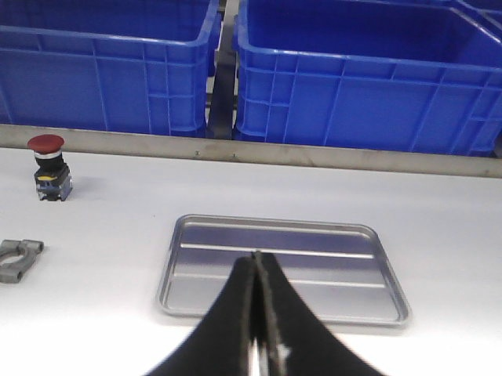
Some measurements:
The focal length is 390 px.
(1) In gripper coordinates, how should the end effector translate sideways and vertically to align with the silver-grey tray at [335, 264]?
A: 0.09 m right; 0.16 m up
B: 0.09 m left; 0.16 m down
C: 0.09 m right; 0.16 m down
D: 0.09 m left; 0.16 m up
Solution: C
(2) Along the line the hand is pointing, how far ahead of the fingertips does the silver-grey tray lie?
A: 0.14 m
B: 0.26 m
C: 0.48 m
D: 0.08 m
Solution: B
